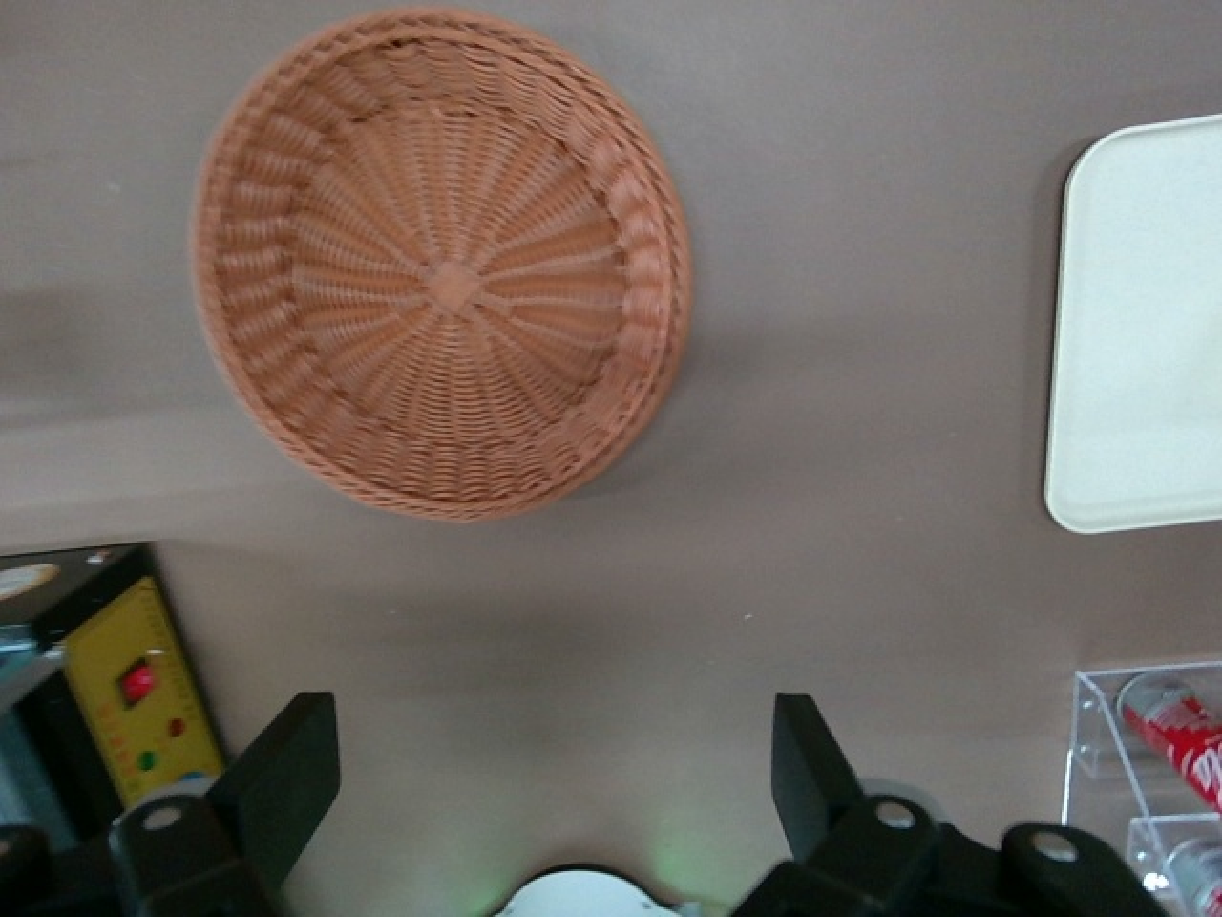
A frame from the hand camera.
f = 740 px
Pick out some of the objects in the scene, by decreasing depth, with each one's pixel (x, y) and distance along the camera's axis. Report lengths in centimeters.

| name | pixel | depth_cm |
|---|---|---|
| clear acrylic box | [1117, 789] | 61.4 |
| red soda can | [1161, 709] | 54.1 |
| white rectangular tray | [1135, 438] | 51.1 |
| black and yellow box | [102, 707] | 49.4 |
| round wicker basket | [442, 262] | 47.9 |

